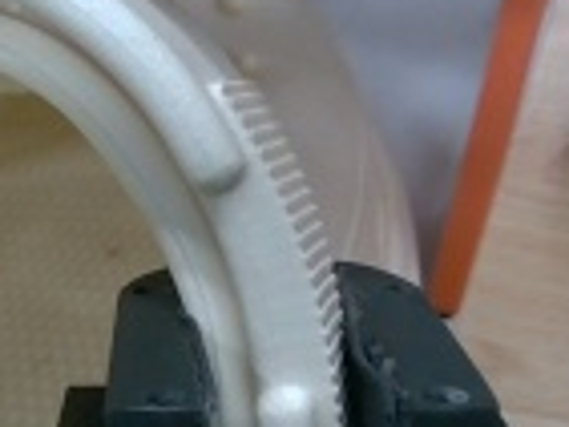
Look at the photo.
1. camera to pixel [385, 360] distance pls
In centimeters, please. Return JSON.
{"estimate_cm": 8.4}
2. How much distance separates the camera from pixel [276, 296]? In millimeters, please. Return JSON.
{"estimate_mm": 85}
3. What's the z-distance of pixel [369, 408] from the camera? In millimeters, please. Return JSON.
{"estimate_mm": 82}
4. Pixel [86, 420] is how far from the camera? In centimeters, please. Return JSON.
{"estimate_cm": 8.5}
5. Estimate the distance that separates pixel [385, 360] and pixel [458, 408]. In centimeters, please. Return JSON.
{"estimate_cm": 1.1}
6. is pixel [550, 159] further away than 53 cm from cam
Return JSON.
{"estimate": false}
